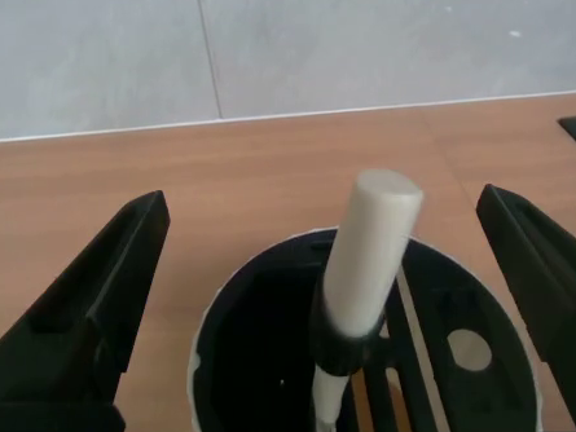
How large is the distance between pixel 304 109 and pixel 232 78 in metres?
0.119

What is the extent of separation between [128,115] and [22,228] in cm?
22.6

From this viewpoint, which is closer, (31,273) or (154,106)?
(31,273)

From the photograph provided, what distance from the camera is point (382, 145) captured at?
596 mm

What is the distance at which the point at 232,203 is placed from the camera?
0.508m

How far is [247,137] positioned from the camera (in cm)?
61.0

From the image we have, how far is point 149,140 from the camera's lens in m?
0.608

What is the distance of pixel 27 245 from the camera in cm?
46.5

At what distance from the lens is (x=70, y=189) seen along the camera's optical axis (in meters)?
0.531

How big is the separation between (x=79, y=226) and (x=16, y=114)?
0.247 meters

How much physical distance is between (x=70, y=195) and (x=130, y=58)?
0.661 ft

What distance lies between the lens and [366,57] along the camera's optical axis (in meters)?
0.618

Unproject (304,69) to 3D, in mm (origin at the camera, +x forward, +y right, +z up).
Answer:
(618, 25, 214)

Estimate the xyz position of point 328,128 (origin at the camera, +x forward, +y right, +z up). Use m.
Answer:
(0.625, 0.060, 0.129)

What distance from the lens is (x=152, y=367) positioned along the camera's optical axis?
0.357m

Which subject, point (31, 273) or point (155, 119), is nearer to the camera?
point (31, 273)

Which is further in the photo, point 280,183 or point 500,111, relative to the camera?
point 500,111

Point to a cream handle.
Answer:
[373, 242]
